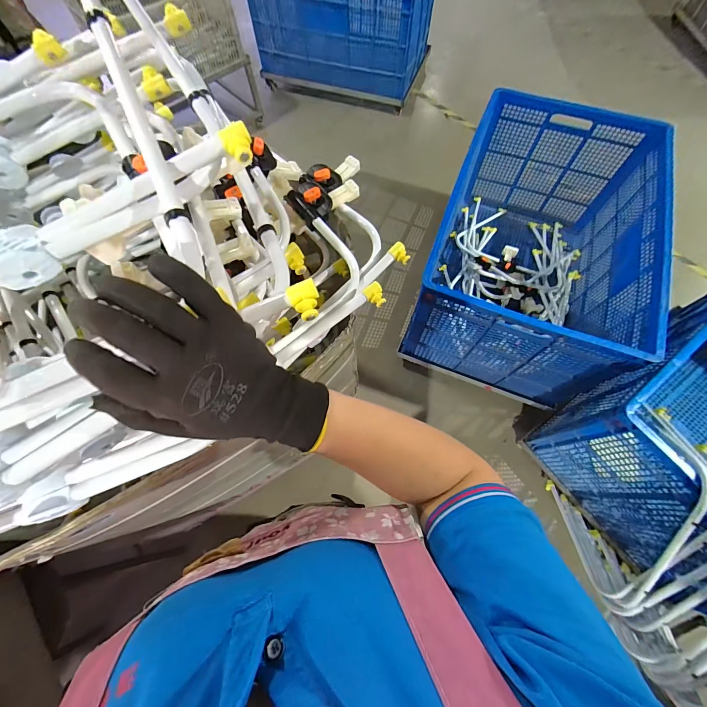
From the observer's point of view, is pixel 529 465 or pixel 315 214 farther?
pixel 529 465

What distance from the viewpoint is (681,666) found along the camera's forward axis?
771mm

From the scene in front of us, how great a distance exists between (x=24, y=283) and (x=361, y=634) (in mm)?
389

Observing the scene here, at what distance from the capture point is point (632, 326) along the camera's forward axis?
1.034 meters

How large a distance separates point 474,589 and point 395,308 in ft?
5.163

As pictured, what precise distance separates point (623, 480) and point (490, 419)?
0.539 meters

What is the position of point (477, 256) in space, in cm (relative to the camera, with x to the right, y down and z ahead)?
(60.1, -47.0, 157.2)

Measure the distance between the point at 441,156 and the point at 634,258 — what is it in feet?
5.279

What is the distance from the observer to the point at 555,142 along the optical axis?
55.52 inches

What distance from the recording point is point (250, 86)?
2063 mm

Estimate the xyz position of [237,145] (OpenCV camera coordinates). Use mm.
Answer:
(-106, -192, 300)

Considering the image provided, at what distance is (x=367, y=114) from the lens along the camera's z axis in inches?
95.09

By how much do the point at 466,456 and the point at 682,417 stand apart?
1.809 meters

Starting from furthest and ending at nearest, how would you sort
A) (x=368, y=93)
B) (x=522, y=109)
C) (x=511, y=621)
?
1. (x=368, y=93)
2. (x=522, y=109)
3. (x=511, y=621)

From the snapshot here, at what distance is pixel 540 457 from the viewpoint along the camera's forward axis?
131.9cm

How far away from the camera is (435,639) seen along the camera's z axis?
0.601 ft

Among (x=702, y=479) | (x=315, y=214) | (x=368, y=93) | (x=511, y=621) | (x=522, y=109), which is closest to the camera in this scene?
(x=511, y=621)

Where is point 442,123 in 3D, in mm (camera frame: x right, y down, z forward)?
(616, -1581, 2242)

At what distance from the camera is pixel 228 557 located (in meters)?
0.271

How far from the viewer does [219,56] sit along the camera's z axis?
1.872 m

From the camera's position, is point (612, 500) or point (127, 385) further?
point (612, 500)

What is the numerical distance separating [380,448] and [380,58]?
8.871 feet

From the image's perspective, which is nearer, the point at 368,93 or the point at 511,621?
the point at 511,621
